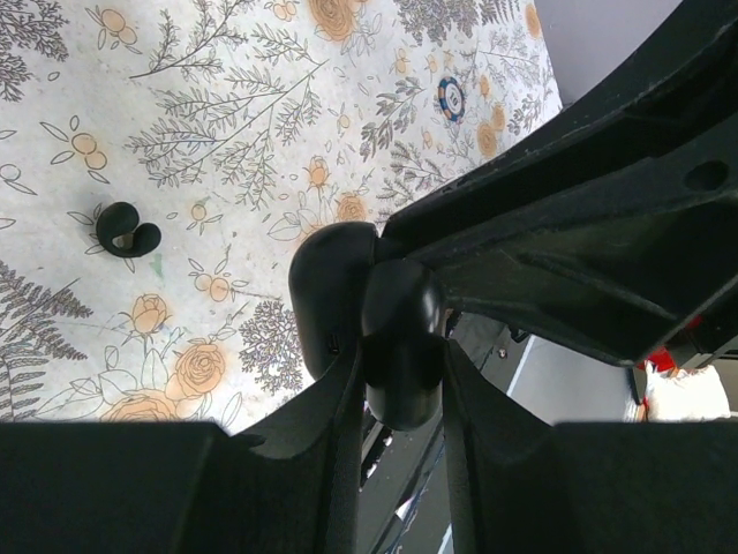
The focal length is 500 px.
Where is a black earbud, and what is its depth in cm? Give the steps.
Location: (119, 219)
Endpoints: (110, 252), (139, 217)
Span in the image = sqrt((139 - 110)**2 + (252 - 217)**2) = 45 px
True span ~ 2.0 cm
Depth = focal length * true span / span in the image = 500 * 2.0 / 45 = 22.2 cm
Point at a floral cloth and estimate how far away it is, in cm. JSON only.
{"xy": [255, 115], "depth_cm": 28.8}
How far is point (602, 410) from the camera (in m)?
0.79
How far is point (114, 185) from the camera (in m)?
0.23
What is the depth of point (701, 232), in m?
0.13
